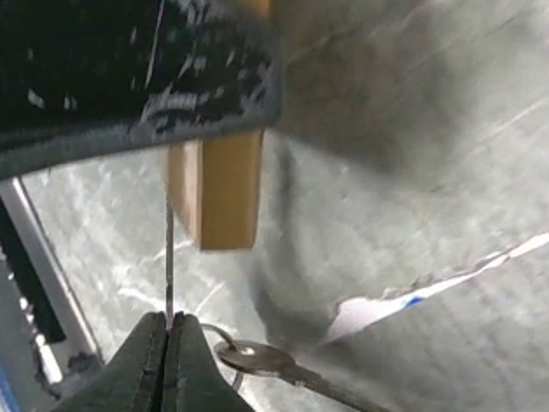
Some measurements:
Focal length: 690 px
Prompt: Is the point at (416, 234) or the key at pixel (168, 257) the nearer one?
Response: The point at (416, 234).

